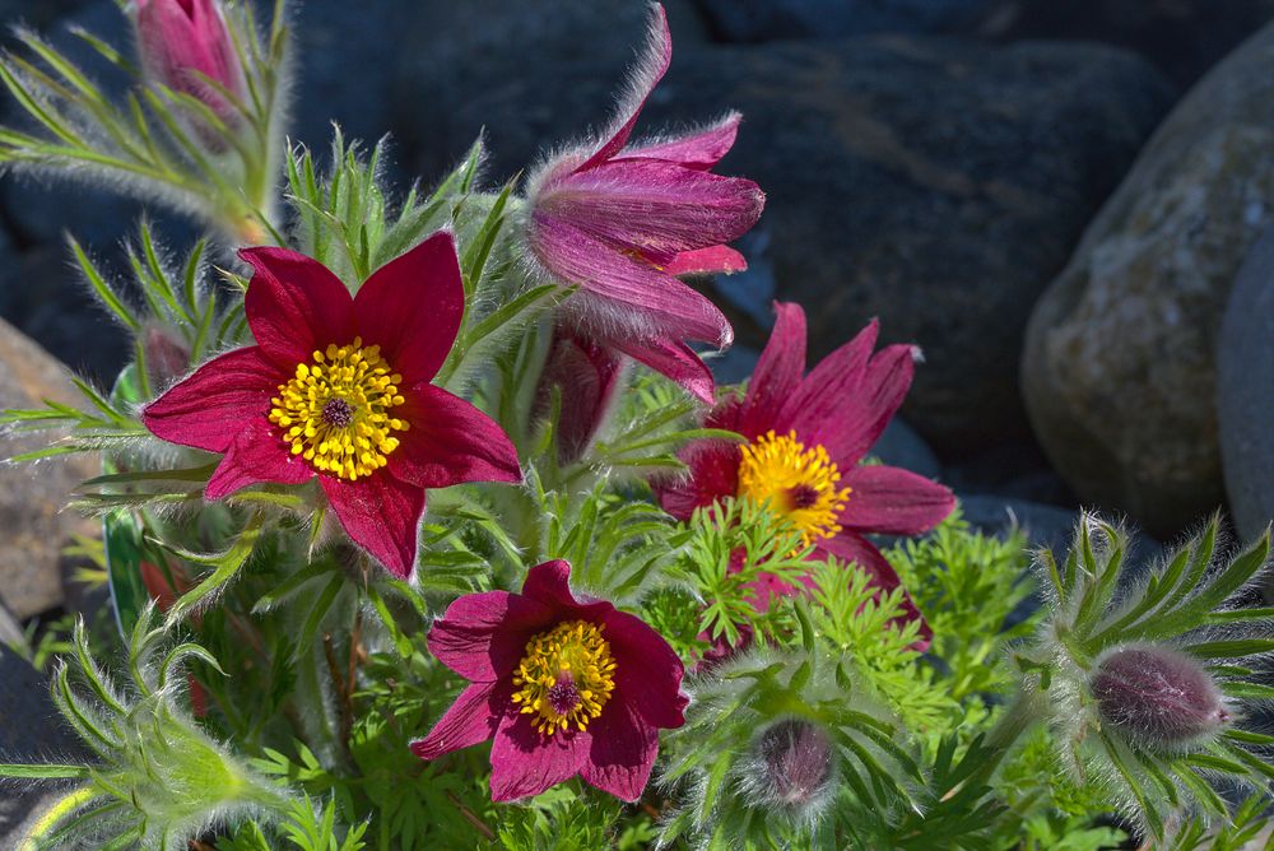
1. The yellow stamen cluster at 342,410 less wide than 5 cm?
yes
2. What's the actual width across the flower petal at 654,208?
2 cm
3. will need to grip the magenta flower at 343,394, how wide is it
5 cm
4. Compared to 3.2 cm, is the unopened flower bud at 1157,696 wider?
no
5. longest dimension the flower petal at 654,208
4 cm
